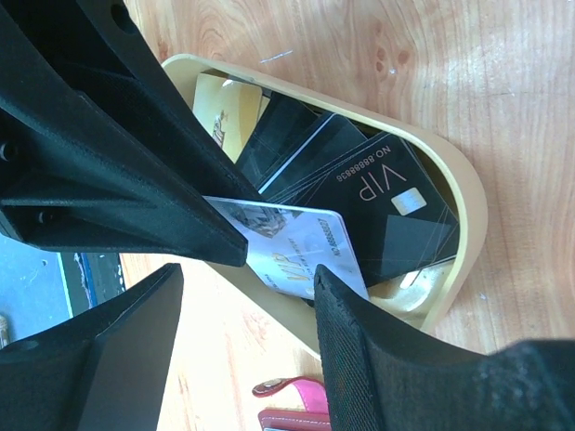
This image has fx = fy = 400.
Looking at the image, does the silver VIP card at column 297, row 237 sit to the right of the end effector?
yes
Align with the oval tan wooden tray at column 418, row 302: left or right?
Confirmed: right.
